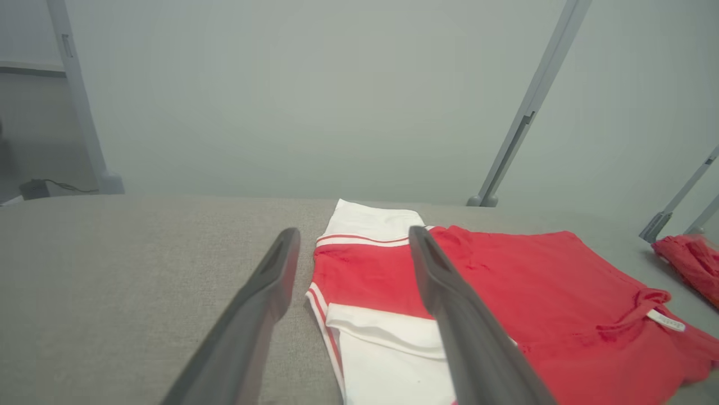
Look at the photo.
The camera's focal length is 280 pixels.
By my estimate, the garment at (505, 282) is 29.7 centimetres from the camera.
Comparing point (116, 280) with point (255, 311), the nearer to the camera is point (255, 311).
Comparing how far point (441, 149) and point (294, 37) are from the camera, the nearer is point (294, 37).
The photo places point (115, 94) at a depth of 52.3 centimetres.
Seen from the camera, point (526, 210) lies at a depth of 51.8 centimetres.
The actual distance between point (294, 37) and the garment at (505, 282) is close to 55.9 centimetres.
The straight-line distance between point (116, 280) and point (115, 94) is 50.8 centimetres.
